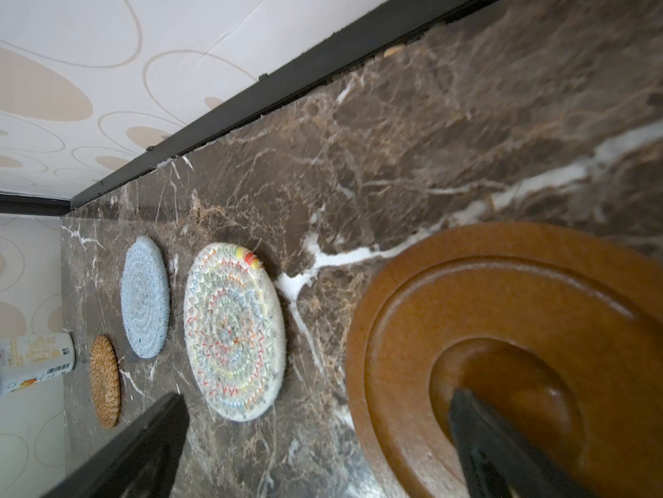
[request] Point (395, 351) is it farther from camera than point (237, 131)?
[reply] nope
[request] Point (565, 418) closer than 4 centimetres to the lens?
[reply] nope
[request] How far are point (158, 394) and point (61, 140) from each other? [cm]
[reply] 27.9 centimetres
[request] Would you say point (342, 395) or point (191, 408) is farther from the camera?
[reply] point (191, 408)
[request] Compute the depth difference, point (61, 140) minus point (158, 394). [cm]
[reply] 4.1 centimetres
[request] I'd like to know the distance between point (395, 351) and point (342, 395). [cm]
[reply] 4.3 centimetres
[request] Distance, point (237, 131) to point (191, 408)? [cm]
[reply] 20.1 centimetres
